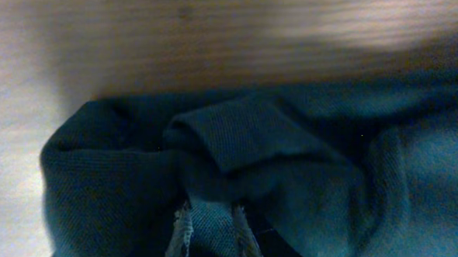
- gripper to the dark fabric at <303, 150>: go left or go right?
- The answer is right.
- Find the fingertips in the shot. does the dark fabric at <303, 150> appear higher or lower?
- In the shot, the dark fabric at <303, 150> appears higher than the fingertips.
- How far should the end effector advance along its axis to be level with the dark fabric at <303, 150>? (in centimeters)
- I'd say 1.5 centimeters.
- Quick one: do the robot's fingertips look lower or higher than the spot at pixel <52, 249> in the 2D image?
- The robot's fingertips are higher in the 2D image.
